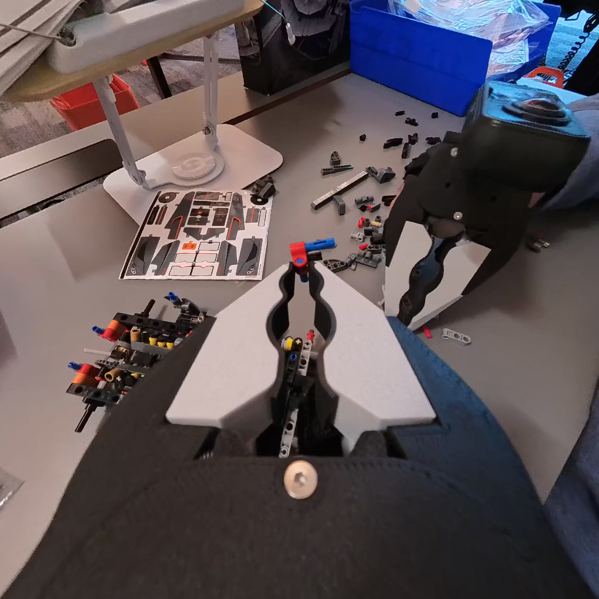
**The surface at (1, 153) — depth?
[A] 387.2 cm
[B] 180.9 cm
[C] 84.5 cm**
B

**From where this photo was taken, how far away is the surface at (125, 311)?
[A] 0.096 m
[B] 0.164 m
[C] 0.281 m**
C

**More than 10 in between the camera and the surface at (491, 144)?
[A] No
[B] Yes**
A

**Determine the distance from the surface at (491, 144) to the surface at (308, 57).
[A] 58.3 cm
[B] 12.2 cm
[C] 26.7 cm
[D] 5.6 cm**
A

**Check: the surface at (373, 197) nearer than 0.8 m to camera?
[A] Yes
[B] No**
A

